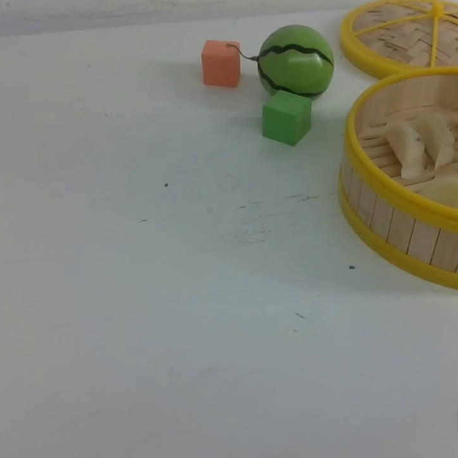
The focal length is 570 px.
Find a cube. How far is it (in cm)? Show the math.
Location: (287, 109)
Edge pixels: (279, 141), (293, 93)
Size in the image = sqrt((293 - 279)**2 + (141 - 93)**2) = 50 px
Real size ~ 4.6 cm
Depth = focal length * real size / size in the image = 570 * 4.6 / 50 = 52.4 cm
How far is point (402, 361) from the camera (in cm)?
36.8
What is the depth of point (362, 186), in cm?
42.4
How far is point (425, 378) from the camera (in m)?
0.360
